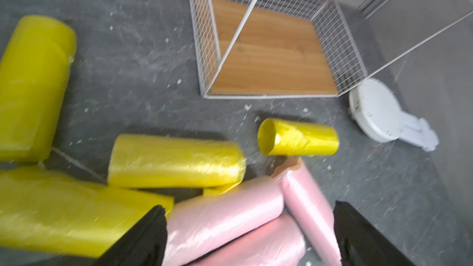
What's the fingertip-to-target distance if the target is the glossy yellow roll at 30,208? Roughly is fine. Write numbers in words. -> eighteen centimetres
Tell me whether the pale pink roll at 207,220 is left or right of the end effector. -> left
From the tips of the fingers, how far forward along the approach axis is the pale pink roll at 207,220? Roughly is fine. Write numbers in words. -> seven centimetres
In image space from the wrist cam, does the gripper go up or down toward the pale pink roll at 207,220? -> down
